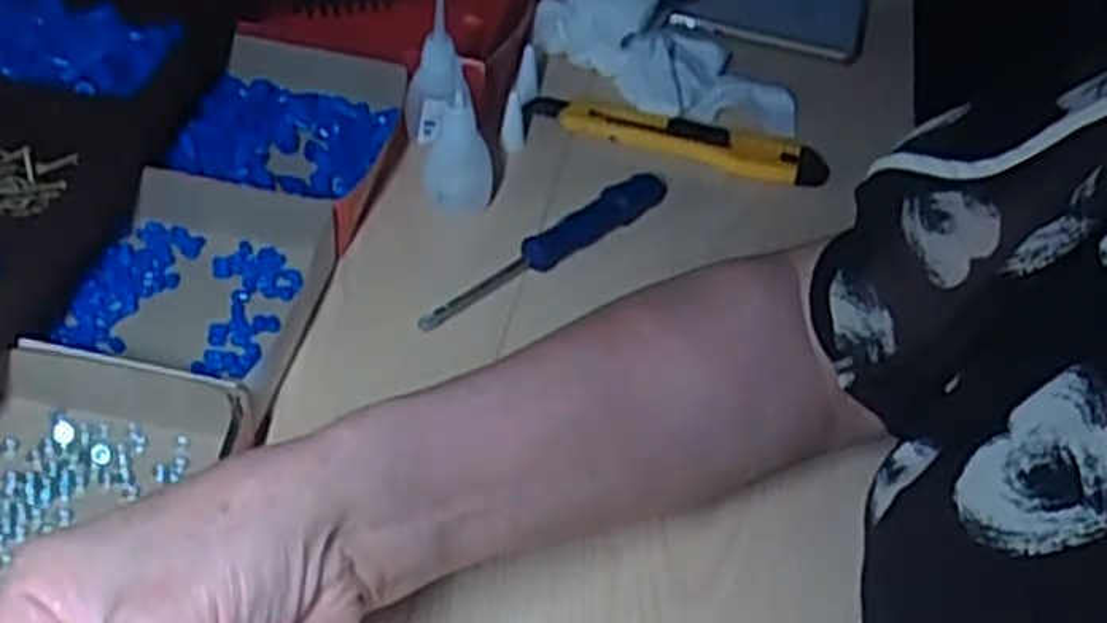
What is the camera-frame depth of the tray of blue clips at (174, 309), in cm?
49.7
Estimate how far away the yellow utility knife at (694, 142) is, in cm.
62.3
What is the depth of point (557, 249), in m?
0.546
